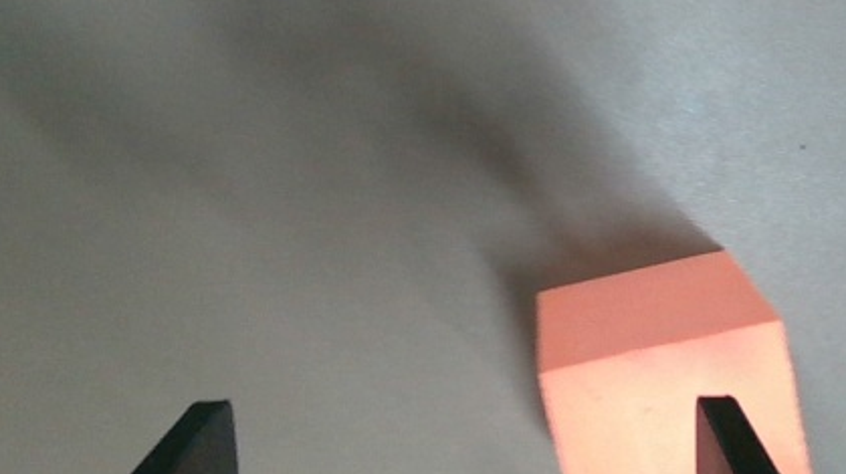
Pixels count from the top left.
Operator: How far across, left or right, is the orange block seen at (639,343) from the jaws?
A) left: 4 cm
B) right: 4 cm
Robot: B
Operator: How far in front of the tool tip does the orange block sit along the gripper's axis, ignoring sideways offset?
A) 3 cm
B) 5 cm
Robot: A
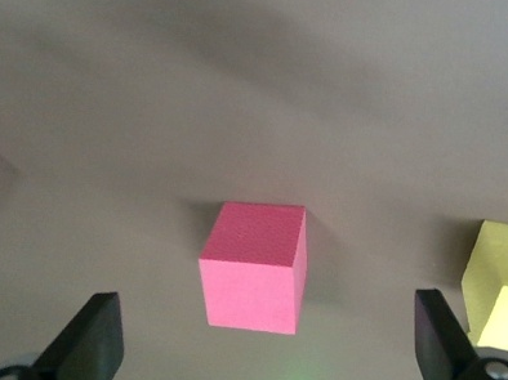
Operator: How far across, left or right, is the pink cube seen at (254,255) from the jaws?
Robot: left: 2 cm
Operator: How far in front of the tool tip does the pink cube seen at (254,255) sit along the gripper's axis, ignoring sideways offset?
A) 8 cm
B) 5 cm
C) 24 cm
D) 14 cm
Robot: D
